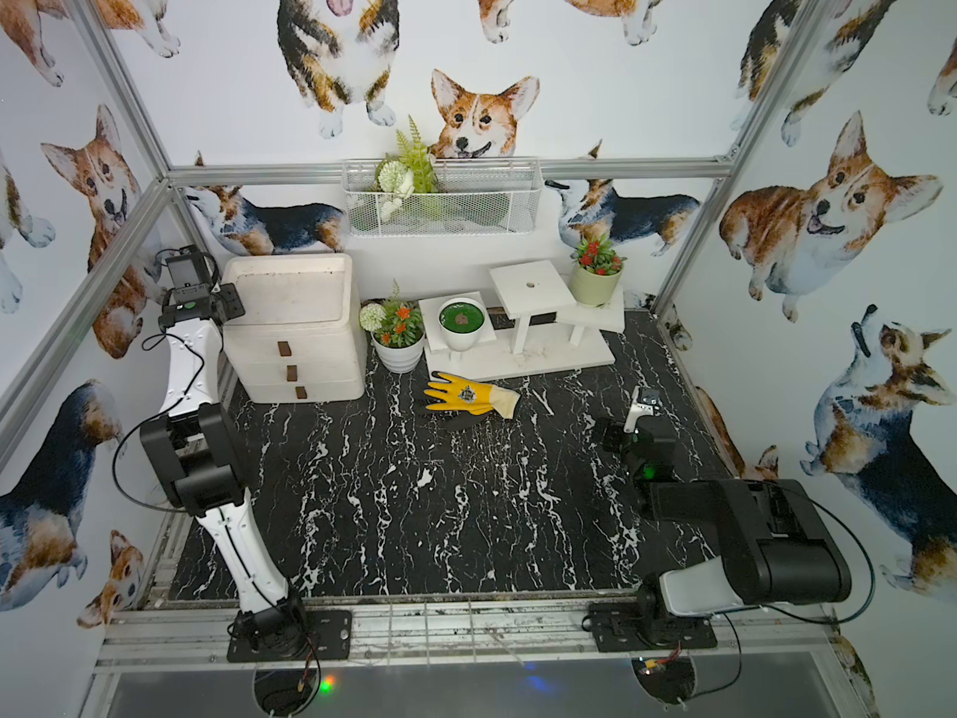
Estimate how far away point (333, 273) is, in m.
0.993
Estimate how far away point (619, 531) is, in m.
0.862
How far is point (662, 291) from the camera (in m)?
1.218
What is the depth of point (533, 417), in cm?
103.1
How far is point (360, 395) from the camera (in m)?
1.070
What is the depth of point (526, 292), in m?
0.972
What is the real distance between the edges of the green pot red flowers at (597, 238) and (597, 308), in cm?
17.6
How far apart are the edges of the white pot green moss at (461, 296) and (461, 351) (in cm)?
11.6
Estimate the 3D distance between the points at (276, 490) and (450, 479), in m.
0.361
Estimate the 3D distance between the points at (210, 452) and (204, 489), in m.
0.053
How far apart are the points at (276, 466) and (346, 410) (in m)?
0.195
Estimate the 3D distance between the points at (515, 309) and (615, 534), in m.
0.482
